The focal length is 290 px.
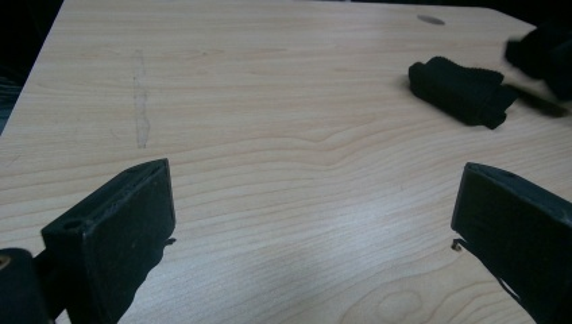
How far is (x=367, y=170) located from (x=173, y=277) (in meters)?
0.136

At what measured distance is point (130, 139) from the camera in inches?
7.66

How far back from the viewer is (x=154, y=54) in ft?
0.939

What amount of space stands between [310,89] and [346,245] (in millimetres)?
163

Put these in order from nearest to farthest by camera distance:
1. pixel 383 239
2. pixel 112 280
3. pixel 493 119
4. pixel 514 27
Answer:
pixel 112 280 < pixel 383 239 < pixel 493 119 < pixel 514 27

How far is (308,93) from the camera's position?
269mm

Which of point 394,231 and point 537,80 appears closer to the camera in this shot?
point 394,231

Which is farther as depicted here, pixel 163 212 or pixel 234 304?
pixel 234 304

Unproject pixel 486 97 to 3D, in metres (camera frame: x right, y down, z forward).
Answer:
(0.176, -0.057, 0.256)

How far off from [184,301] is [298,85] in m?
0.209

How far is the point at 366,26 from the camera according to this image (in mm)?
442

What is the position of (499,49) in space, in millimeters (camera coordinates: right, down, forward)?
(329, -174, 447)

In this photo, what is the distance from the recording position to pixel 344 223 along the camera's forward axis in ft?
0.548

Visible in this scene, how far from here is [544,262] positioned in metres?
0.064

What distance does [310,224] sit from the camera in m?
0.164

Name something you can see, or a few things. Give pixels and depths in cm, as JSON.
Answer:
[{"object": "folded cloth", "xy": [462, 87], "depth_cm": 26.3}]

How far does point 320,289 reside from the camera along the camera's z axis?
137 millimetres

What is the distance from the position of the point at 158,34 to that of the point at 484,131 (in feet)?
1.133
